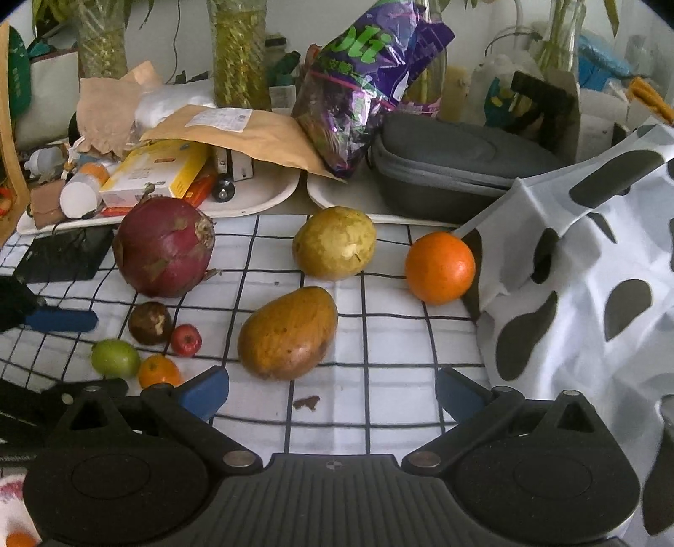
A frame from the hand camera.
Prompt: In image pixel coordinates, with x growing rightward, does the small green oval fruit at <113, 357> have a larger x value than the yellow-green round fruit at <333, 248>?
Options: yes | no
Response: no

Prompt: If the yellow-green round fruit at <333, 248> and the larger orange at <441, 263> traded places, would the larger orange at <441, 263> then be on the left or right of the yellow-green round fruit at <333, 248> in the photo?
Options: left | right
Response: left

Prompt: If this photo were rotated 180 degrees, would the small orange fruit at <158, 369> end up left of centre?
Options: no | yes
Response: no

Prompt: In the camera's image, would moving the small green oval fruit at <113, 357> straight to the left head it toward the larger orange at <441, 263>?
Options: no | yes
Response: no

